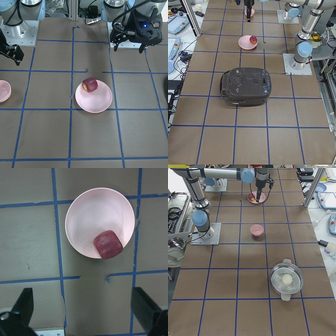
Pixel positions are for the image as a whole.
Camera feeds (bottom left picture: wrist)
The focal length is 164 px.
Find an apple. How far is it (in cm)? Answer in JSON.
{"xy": [107, 244], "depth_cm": 42.8}
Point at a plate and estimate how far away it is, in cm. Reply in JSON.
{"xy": [95, 213], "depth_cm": 47.4}
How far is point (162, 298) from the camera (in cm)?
56.4
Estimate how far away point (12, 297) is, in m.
0.548
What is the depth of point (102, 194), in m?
0.447
